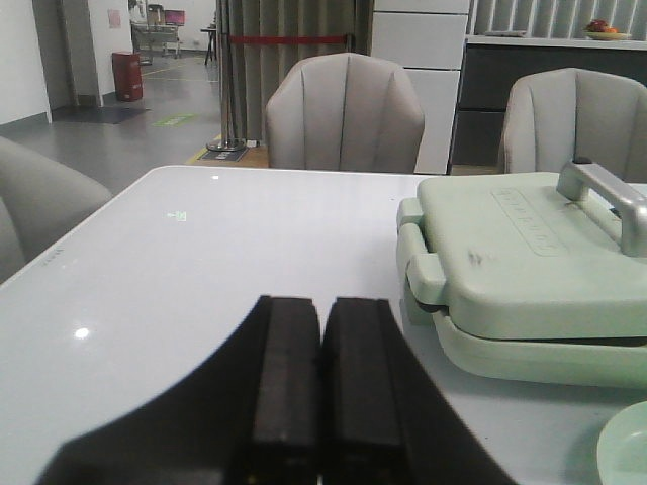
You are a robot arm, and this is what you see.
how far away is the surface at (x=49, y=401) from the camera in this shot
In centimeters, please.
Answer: 36 centimeters, roughly.
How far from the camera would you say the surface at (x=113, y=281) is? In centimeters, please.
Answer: That's 53 centimeters.
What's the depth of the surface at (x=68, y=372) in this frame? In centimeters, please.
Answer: Somewhere near 39 centimeters.
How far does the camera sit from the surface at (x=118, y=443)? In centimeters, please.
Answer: About 6 centimeters from the camera.
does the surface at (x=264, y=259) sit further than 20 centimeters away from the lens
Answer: Yes
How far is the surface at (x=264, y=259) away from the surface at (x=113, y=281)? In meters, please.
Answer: Close to 0.16 meters.
